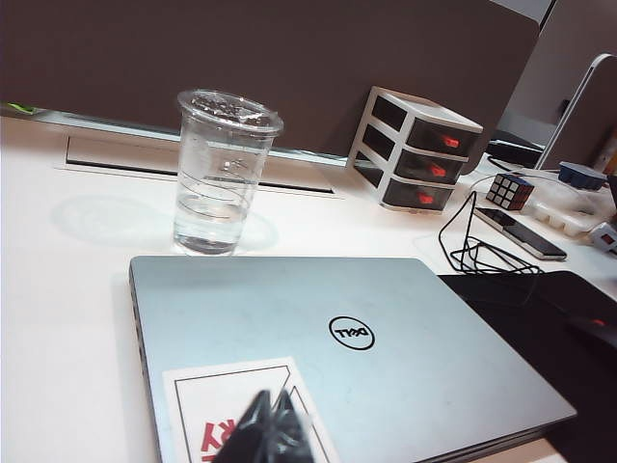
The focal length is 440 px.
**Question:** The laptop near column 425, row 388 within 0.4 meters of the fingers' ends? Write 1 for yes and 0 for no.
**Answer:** 1

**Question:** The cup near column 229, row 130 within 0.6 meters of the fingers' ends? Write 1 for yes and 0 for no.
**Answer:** 1

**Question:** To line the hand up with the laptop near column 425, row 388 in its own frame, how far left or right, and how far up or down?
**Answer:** 0.089 meters right, 0.182 meters down

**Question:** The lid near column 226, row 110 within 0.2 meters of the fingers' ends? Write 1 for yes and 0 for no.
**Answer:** 0

